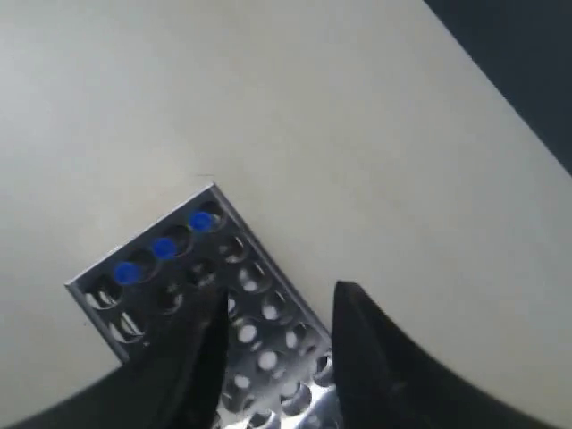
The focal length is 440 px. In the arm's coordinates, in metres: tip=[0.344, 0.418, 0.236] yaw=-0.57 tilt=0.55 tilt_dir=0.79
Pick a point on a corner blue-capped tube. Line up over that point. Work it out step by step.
Corner blue-capped tube: at (201, 222)
Going straight down, the gripper lands at: (244, 291)
Error right in the image: about -0.028 m
Error up in the image: about 0.039 m
Image right, in the arm's axes = (cos(yaw), sin(yaw)) = (cos(-0.57), sin(-0.57)) = (0.842, -0.540)
Image up, in the arm's axes = (-sin(yaw), cos(yaw)) = (0.540, 0.842)
Move = error right * image right + error up * image up = -0.028 * (0.842, -0.540) + 0.039 * (0.540, 0.842) = (-0.003, 0.048) m
Target = tip + move = (0.344, 0.418) + (-0.003, 0.048) = (0.341, 0.466) m
Distance to move = sqrt((-0.003)^2 + 0.048^2) = 0.048 m
Already lined up (within 0.02 m)? 0.048 >= 0.02, so no
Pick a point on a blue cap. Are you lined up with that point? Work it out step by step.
Blue cap: at (164, 246)
Going straight down, the gripper lands at: (244, 291)
Error right in the image: about -0.048 m
Error up in the image: about 0.025 m
Image right, in the arm's axes = (cos(yaw), sin(yaw)) = (cos(-0.57), sin(-0.57)) = (0.842, -0.540)
Image up, in the arm's axes = (-sin(yaw), cos(yaw)) = (0.540, 0.842)
Move = error right * image right + error up * image up = -0.048 * (0.842, -0.540) + 0.025 * (0.540, 0.842) = (-0.027, 0.047) m
Target = tip + move = (0.344, 0.418) + (-0.027, 0.047) = (0.317, 0.465) m
Distance to move = sqrt((-0.027)^2 + 0.047^2) = 0.054 m
Lined up (within 0.02 m)? 0.054 >= 0.02, so no
